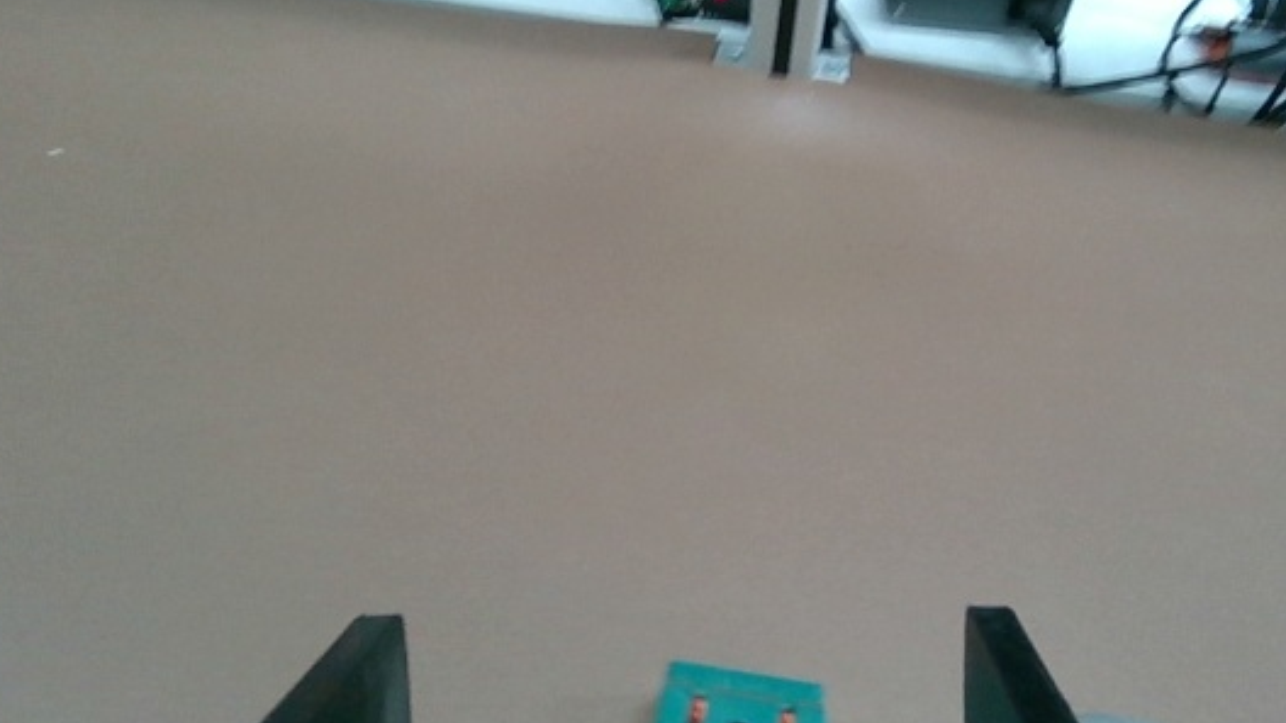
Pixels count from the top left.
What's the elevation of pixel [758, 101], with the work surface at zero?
It's 0.0 inches up.
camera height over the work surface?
The camera is at 10.8 inches.
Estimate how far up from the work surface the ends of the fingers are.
The drop is 4.6 inches.
